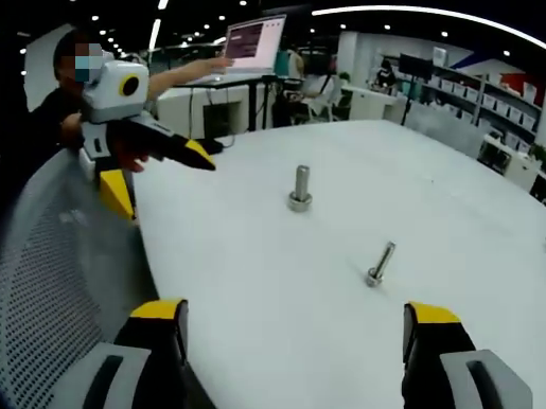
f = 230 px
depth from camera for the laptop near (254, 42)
72.2 cm

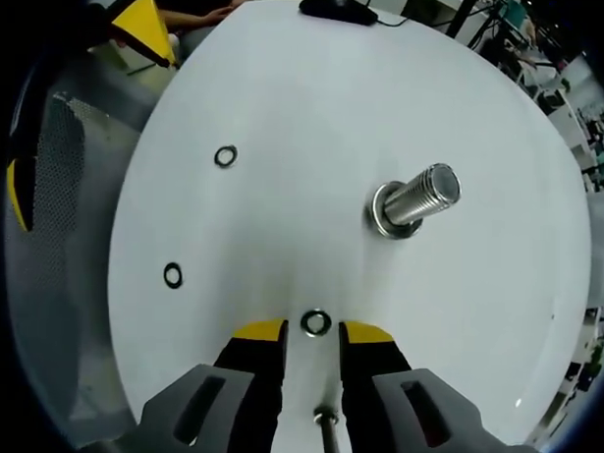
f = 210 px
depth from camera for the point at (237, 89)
15.2 cm

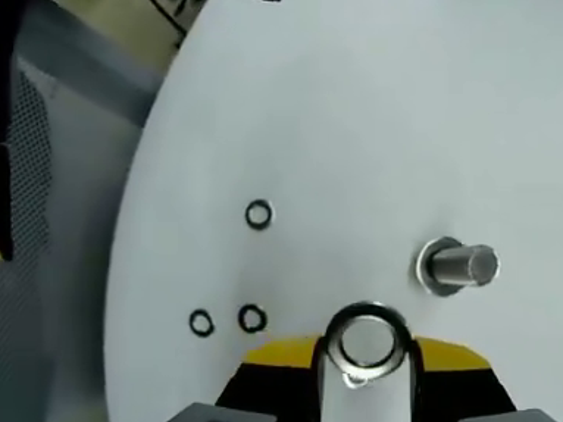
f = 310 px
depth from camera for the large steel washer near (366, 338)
17.7 cm

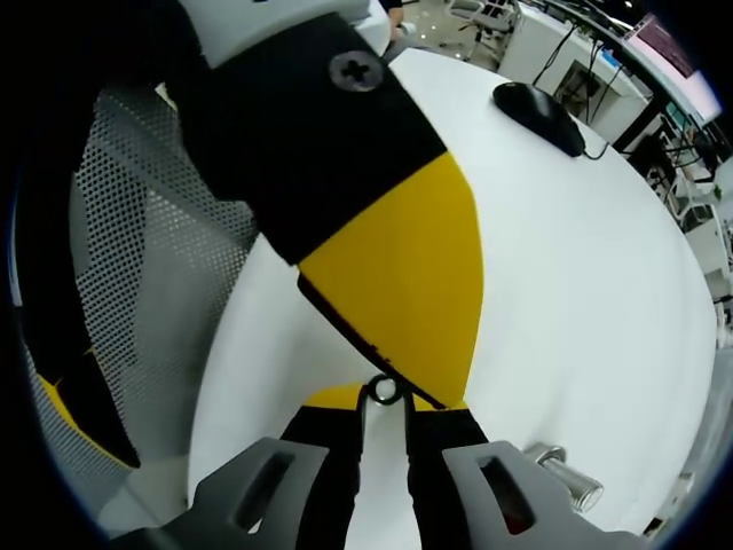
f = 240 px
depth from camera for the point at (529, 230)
14.3 cm

